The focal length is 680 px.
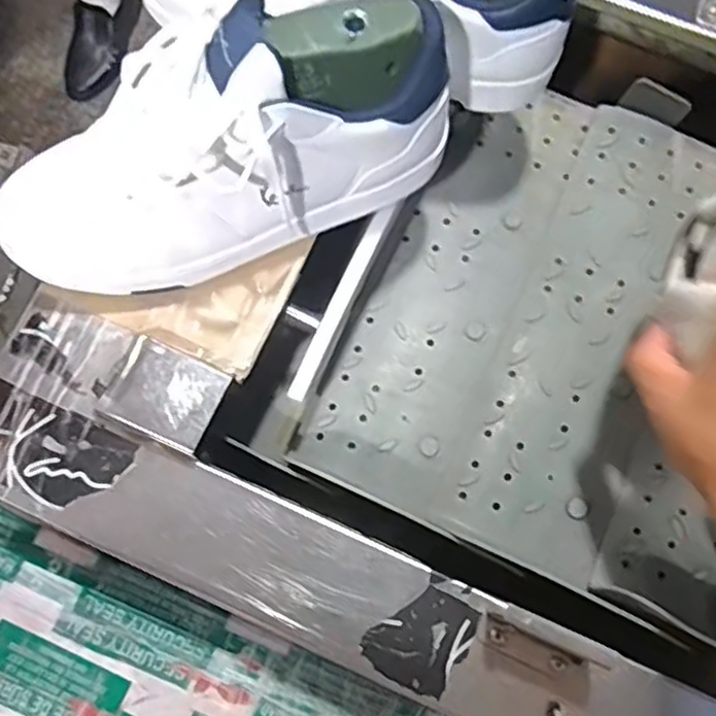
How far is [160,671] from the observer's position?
0.475 m

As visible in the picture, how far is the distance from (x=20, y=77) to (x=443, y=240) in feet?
4.010

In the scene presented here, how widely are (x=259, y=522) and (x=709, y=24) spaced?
1.639 ft

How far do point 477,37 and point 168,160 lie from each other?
212mm

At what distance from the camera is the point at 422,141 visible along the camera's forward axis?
18.13 inches

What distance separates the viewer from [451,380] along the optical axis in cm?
52.8

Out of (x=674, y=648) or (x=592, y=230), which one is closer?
(x=674, y=648)

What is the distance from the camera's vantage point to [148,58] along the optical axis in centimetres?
41.6

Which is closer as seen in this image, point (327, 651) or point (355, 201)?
point (327, 651)

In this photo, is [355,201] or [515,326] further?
[515,326]

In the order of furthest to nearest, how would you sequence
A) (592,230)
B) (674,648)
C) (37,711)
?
1. (592,230)
2. (37,711)
3. (674,648)

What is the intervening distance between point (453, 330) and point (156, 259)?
22.8 centimetres

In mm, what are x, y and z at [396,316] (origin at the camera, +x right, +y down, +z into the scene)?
(30, -30, 547)

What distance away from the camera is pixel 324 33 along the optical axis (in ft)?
1.304

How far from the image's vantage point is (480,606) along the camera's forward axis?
0.414 m

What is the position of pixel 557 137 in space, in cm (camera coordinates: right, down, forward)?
(16.5, -17.9, 59.7)

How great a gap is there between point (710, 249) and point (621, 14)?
10.24 inches

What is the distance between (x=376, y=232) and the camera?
1.655 ft

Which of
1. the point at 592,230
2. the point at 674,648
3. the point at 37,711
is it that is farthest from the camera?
the point at 592,230

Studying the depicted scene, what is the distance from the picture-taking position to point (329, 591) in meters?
0.423

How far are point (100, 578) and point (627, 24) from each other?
0.607m

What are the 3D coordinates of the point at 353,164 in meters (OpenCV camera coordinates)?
(-0.003, -0.119, 0.449)

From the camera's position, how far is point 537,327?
53.6 cm
